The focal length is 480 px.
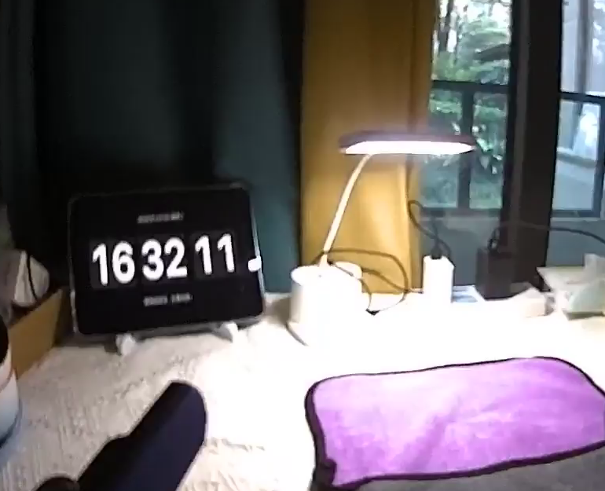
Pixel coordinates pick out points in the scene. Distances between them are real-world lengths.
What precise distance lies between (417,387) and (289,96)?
1.282 ft

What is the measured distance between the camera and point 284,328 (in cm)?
61.9

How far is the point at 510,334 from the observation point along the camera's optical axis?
0.575m

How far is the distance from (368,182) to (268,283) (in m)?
0.213

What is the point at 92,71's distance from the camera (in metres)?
0.594

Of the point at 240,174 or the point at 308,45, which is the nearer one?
the point at 308,45

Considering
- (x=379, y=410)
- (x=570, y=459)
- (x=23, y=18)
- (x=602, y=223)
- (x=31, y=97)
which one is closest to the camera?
(x=570, y=459)

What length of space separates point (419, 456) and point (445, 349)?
0.208 metres

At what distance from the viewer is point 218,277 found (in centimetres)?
61.6

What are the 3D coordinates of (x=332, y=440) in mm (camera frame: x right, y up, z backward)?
(21, -168, -394)

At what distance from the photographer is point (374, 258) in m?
0.654

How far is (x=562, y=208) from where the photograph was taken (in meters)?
2.426

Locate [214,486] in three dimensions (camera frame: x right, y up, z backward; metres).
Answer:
(-0.078, -0.188, -0.346)

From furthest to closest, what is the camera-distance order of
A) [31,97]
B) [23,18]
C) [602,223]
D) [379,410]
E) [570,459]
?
[602,223]
[31,97]
[23,18]
[379,410]
[570,459]

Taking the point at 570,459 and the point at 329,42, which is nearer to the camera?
the point at 570,459

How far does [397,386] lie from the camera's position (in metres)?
0.474

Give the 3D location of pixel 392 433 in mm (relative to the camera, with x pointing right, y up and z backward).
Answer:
(75, -166, -399)

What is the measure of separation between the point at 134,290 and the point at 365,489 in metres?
0.385

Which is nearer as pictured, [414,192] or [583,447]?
[583,447]

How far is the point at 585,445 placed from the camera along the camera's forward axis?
0.340m

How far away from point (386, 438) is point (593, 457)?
18.2cm

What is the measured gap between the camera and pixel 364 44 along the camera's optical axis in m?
0.553

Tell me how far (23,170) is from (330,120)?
444 mm
